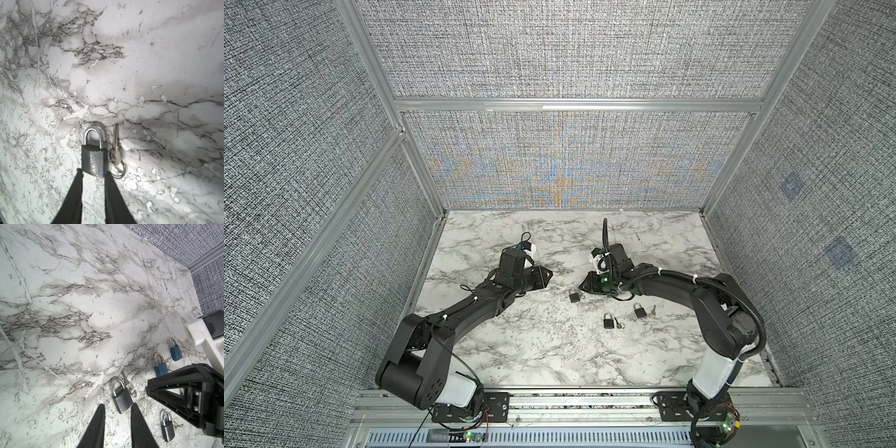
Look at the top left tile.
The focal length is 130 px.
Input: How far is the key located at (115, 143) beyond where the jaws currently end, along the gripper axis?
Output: 0.042 meters
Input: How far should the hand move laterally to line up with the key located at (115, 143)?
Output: 0.024 meters right
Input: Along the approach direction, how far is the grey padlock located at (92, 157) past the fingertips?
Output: 0.039 meters
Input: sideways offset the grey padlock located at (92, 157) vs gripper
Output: 0.001 meters left
